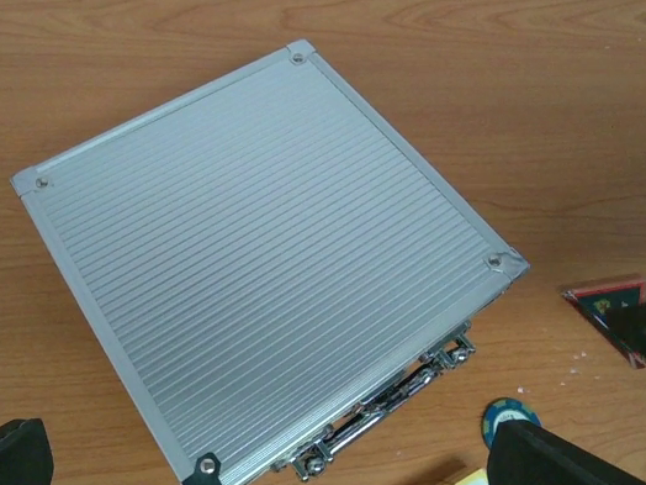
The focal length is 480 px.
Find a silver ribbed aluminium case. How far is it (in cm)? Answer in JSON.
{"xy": [264, 258], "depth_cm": 24.5}
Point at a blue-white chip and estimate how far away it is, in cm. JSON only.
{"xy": [506, 409], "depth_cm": 30.8}
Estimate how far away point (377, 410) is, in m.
0.233
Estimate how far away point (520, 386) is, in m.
0.316
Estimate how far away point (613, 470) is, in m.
0.069
